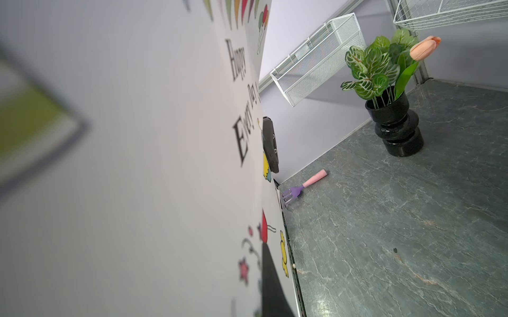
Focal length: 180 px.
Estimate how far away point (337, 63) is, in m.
0.533
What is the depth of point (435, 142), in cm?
49.4
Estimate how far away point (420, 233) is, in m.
0.389
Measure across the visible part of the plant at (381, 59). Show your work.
Actual size ≈ 20.2 cm
Edge pixels: (360, 97), (399, 29)
Size in the image = sqrt((399 - 360)^2 + (97 - 29)^2) = 78 px
